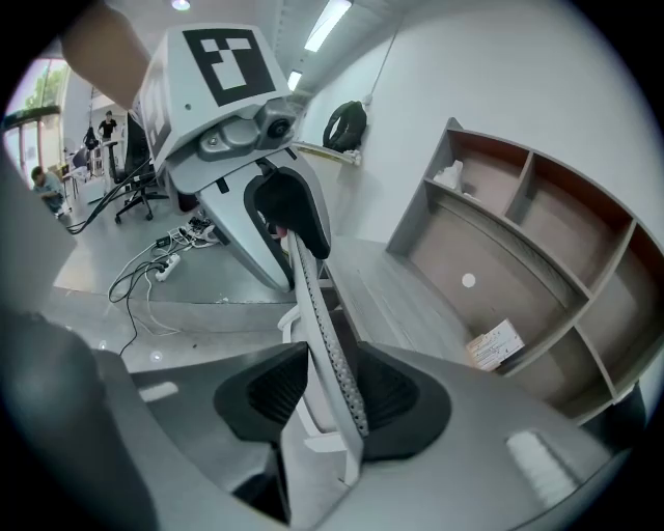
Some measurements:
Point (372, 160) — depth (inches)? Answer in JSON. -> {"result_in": 36.0}
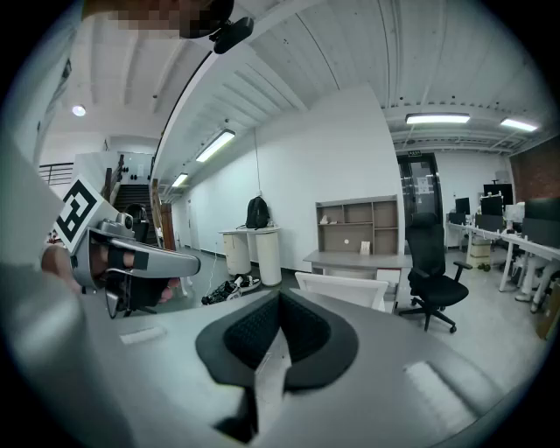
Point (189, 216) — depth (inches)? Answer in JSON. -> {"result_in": 167.5}
